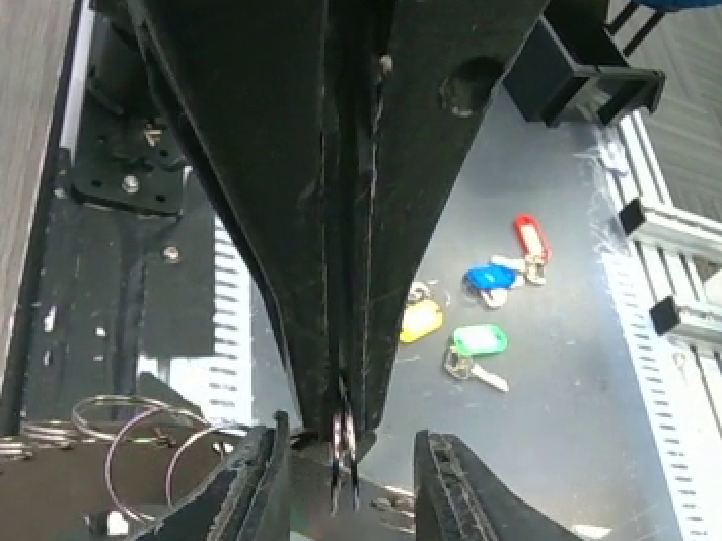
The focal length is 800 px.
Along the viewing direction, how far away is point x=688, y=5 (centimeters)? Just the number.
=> 149.3
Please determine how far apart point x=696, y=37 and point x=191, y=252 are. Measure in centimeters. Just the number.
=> 329.1
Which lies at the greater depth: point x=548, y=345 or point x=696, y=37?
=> point x=696, y=37
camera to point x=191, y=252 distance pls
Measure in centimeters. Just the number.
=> 51.9
